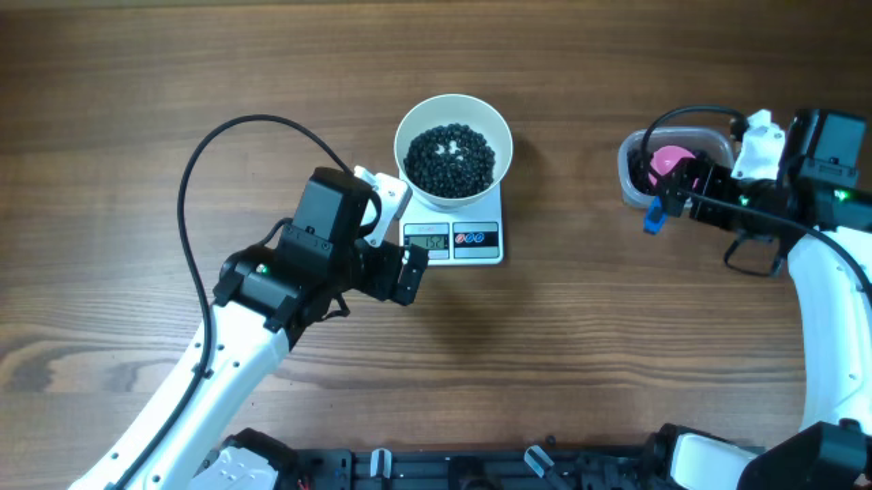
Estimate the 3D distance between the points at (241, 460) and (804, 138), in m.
0.648
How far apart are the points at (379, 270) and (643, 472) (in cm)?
39.7
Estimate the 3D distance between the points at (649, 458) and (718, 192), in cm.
31.1
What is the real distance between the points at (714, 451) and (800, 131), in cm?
31.9
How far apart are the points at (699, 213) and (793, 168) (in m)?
0.111
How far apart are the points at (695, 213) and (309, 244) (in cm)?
42.3
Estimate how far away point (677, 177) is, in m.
0.703
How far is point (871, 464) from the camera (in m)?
0.429
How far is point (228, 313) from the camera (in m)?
0.489
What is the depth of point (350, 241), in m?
0.583
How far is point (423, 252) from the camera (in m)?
0.678
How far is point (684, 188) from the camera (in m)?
0.700
